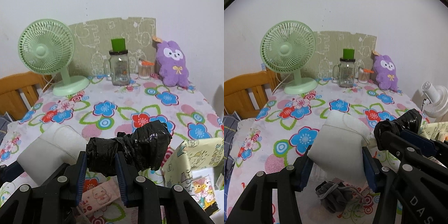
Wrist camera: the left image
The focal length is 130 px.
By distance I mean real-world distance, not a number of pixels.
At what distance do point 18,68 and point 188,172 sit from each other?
33.88 inches

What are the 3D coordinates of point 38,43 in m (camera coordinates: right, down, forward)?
(-0.224, -0.224, 0.308)

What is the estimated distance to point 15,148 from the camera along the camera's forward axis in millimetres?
280

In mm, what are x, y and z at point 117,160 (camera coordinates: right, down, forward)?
(5, 41, 101)

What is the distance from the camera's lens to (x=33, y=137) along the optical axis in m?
0.312

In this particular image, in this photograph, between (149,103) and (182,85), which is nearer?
(149,103)

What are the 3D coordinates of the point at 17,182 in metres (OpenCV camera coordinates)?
(-0.220, 0.160, 0.196)

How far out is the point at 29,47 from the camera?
31.2 centimetres

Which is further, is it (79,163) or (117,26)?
(117,26)

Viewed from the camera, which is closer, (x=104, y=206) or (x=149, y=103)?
(x=104, y=206)

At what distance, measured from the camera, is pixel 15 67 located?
56.6cm

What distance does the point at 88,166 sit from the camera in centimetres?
11.5

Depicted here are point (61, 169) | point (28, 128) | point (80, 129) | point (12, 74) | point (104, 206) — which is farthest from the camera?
point (12, 74)

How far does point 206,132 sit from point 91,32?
22.84 inches

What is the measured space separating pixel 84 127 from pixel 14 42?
2.187 feet

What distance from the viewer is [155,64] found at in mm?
561

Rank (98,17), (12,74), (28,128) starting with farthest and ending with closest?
(12,74) → (98,17) → (28,128)

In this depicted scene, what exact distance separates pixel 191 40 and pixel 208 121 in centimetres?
42.7

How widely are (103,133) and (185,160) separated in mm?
209

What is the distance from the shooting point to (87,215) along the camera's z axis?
15.4 cm

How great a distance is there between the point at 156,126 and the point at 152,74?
510 mm

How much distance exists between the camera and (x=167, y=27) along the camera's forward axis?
442mm

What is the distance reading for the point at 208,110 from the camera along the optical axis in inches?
13.20
